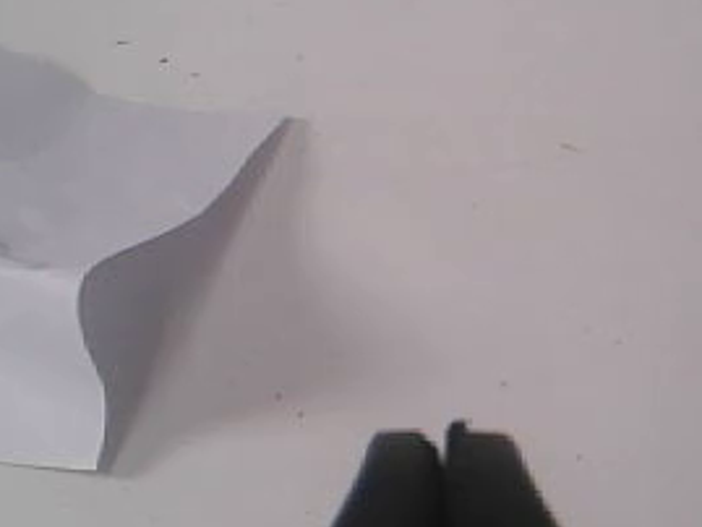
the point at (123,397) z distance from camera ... 29.0cm.
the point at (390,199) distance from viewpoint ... 32.8cm.
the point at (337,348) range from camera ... 29.6cm.
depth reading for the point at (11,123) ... 34.9cm.
